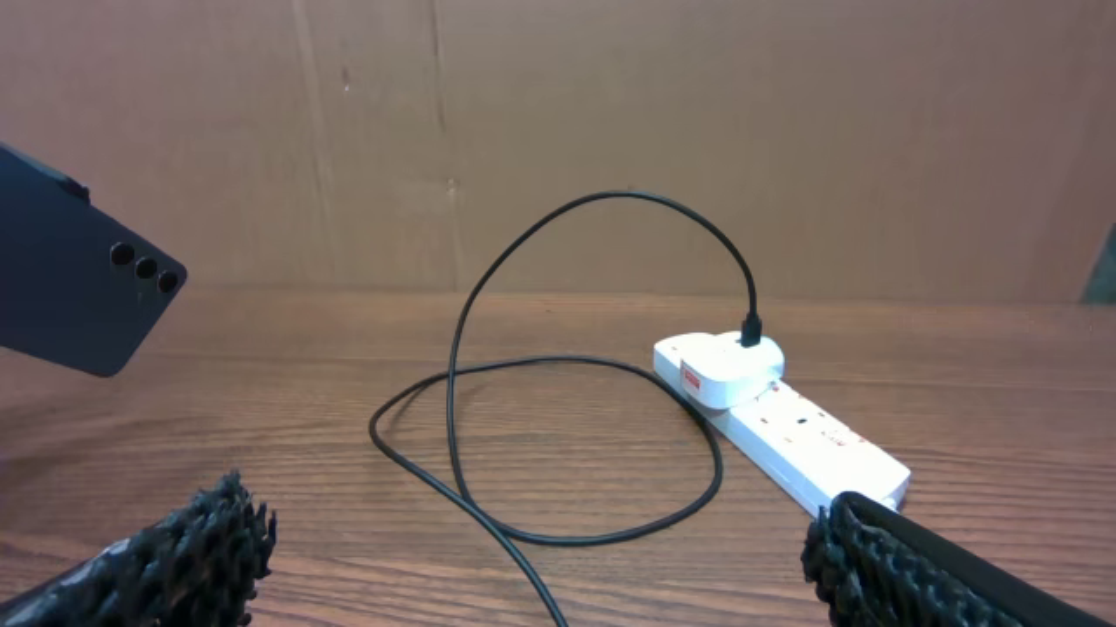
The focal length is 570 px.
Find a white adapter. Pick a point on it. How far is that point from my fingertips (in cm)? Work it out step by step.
Where the fingertips would meet: pixel (551, 518), depth ≈ 9.5 cm
White adapter: pixel (820, 460), depth ≈ 33.7 cm
Ahead = object depth - fingertip depth = 33.7 - 9.5 = 24.2 cm
Right of the fingertips ≈ 16.0 cm
Down from the fingertips ≈ 5.5 cm
Distance = sqrt(ahead^2 + right^2 + down^2) = sqrt(24.2^2 + 16.0^2 + 5.5^2) = 29.5 cm
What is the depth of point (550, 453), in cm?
38.9
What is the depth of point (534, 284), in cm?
63.5
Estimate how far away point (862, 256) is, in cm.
57.8
